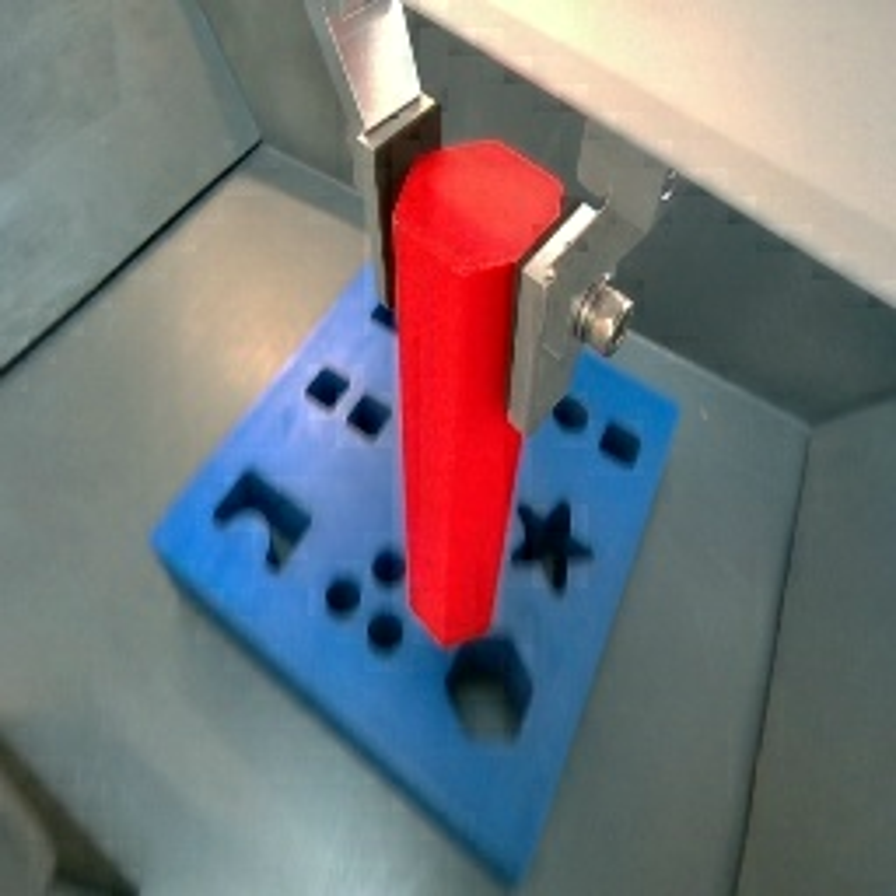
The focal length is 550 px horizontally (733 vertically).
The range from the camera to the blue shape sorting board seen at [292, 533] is 33.3 cm.
